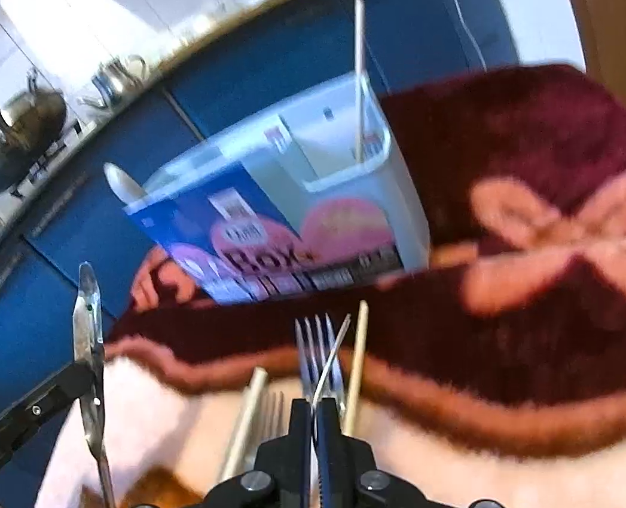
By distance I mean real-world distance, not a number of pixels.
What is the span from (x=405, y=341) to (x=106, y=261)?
640 mm

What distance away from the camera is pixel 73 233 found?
0.586 meters

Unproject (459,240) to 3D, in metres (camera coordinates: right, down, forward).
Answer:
(0.103, -0.012, 0.245)

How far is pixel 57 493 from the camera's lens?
236 millimetres

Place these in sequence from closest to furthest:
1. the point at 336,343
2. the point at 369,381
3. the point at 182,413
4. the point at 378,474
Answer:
the point at 378,474 < the point at 369,381 < the point at 336,343 < the point at 182,413

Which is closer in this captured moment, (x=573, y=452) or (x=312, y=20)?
(x=573, y=452)

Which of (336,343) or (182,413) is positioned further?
(182,413)

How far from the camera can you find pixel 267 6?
632 millimetres

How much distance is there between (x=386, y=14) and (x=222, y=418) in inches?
38.73

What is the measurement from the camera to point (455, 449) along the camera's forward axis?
13.4 cm

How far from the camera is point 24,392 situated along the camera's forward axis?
1.881 ft

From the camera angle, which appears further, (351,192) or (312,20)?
(312,20)

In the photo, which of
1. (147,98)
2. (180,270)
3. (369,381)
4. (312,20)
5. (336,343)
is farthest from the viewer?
(312,20)

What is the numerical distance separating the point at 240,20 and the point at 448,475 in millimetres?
774

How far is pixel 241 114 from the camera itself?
0.707 meters

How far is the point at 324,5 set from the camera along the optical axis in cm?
71.3

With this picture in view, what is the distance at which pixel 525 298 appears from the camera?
0.167 metres

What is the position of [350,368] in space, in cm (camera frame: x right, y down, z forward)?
(2.0, 6.2, 19.2)

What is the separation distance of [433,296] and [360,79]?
133mm

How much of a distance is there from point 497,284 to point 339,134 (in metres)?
0.134

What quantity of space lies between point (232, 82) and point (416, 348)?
66.9 cm

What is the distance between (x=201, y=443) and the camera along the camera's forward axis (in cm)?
20.5

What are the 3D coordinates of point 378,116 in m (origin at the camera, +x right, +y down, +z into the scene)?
(0.037, -0.081, 0.200)
